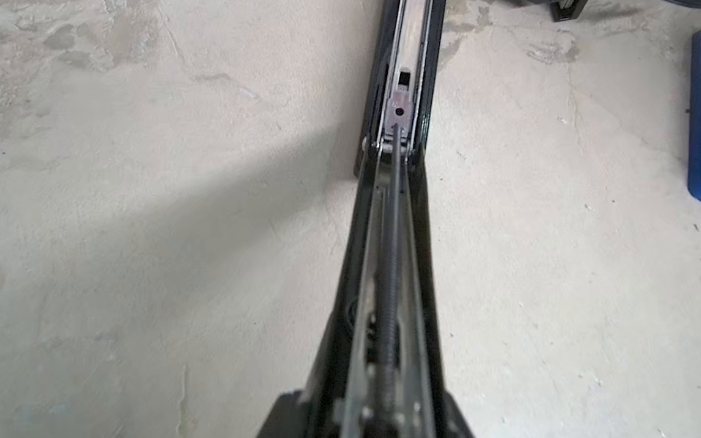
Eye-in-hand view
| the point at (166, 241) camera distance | 178 mm |
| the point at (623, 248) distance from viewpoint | 230 mm |
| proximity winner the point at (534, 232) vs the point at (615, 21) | The point at (534, 232) |
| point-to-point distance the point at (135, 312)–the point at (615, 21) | 351 mm |
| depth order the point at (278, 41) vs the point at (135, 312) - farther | The point at (278, 41) |
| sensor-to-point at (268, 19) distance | 221 mm |
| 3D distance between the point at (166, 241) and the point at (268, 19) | 124 mm |
